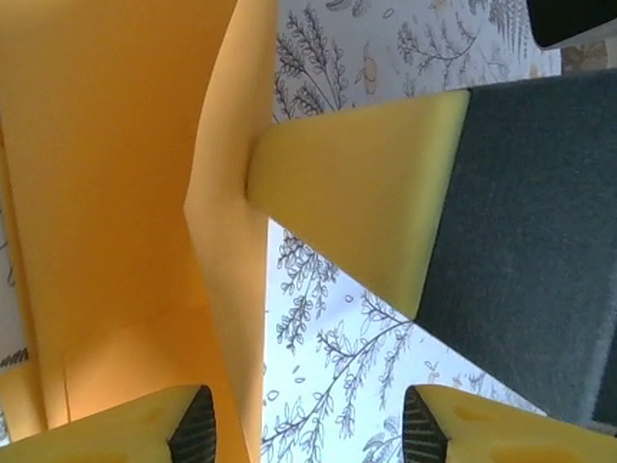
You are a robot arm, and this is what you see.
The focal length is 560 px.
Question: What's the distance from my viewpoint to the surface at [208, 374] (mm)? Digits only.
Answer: 136

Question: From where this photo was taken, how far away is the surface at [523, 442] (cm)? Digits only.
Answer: 7.2

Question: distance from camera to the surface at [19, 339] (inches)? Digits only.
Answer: 3.9

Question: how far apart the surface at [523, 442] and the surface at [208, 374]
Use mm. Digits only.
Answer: 83

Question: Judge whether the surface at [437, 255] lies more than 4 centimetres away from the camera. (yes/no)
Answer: Yes.

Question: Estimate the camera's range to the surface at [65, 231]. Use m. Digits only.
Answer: 0.105

